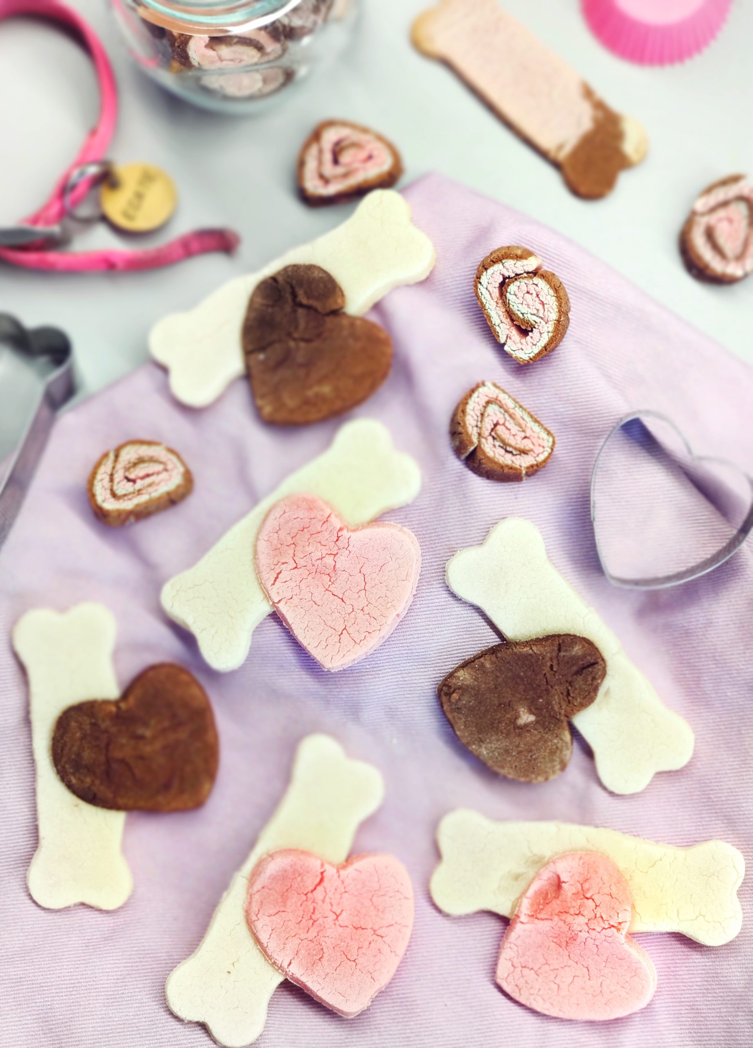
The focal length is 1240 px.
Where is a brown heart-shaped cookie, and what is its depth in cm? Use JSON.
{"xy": [141, 744], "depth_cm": 38.8}
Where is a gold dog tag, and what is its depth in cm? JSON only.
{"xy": [137, 197], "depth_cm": 45.3}
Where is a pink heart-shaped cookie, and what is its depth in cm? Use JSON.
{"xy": [335, 579], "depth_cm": 37.7}
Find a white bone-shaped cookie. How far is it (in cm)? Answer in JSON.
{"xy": [641, 863], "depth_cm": 37.5}
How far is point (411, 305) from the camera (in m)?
0.400
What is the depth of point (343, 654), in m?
0.376
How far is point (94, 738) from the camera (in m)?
0.385
